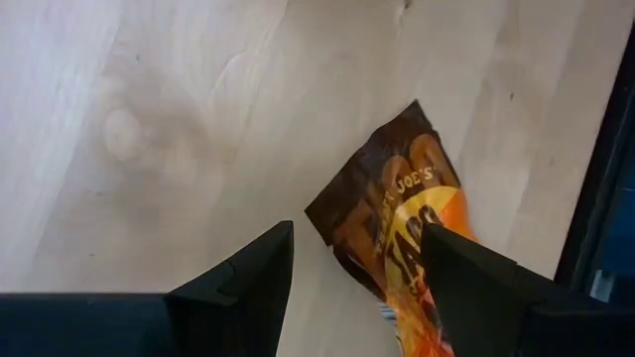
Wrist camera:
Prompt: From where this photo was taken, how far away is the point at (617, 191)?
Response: 0.190 meters

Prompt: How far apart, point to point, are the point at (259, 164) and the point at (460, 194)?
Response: 0.089 meters

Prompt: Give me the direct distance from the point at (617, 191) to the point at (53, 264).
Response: 0.277 meters

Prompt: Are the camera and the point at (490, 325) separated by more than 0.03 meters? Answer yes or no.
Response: yes

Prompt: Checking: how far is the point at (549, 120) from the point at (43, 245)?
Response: 0.228 meters

